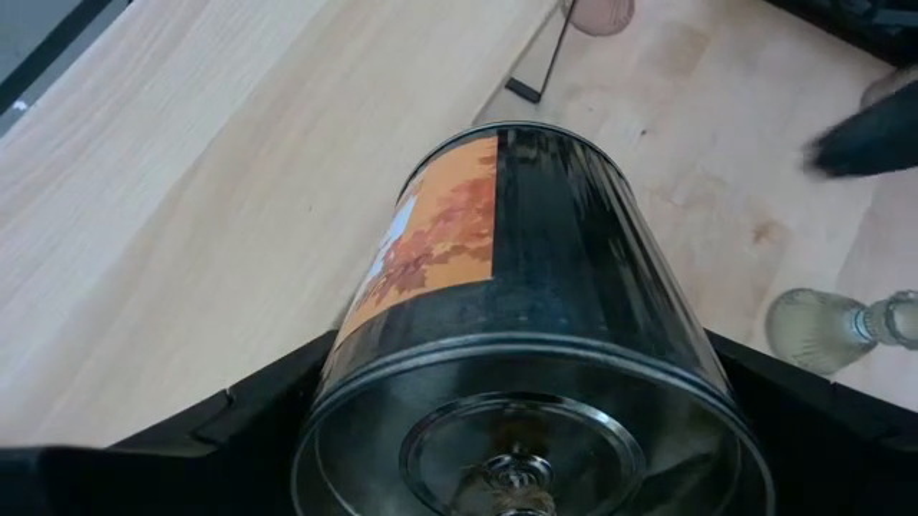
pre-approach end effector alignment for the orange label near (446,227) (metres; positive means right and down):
[-0.01, -0.03]
